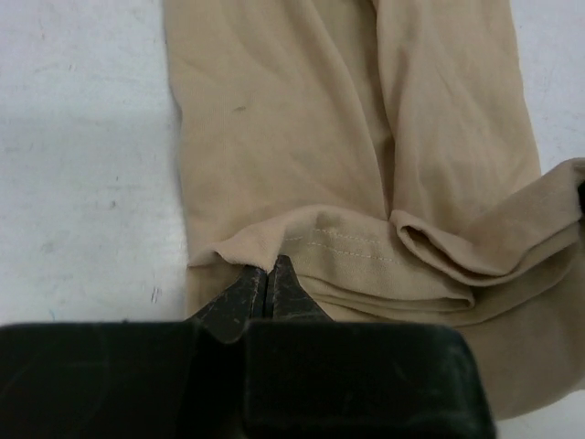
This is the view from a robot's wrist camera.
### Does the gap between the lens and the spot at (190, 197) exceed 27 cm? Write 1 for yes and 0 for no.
0

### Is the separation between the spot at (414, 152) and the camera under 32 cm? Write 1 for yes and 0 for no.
1

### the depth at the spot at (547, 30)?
Roughly 25.5 cm.

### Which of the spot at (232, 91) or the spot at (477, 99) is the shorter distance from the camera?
The spot at (232, 91).

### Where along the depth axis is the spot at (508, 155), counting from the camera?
Roughly 21.5 cm.

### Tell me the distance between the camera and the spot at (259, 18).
Roughly 19.1 cm.

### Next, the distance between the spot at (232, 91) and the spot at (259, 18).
Roughly 4.6 cm.

